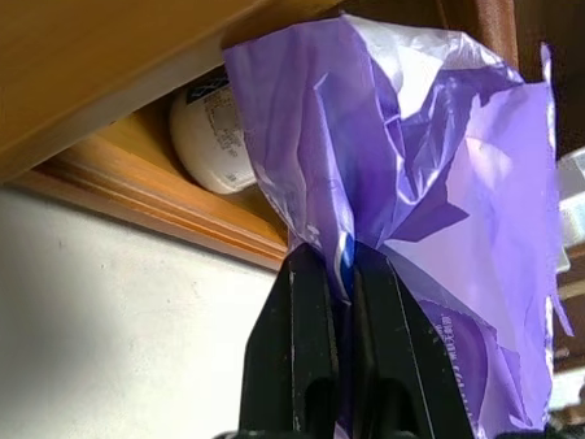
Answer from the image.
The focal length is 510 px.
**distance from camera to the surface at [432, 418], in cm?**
6.7 cm.

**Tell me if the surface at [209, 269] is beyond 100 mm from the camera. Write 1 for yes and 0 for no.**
1

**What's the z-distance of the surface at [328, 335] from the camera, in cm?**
7.8 cm.

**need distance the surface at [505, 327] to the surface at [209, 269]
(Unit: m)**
0.148 m.

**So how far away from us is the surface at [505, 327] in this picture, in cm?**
12.0 cm.

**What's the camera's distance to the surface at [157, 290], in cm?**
20.0 cm.

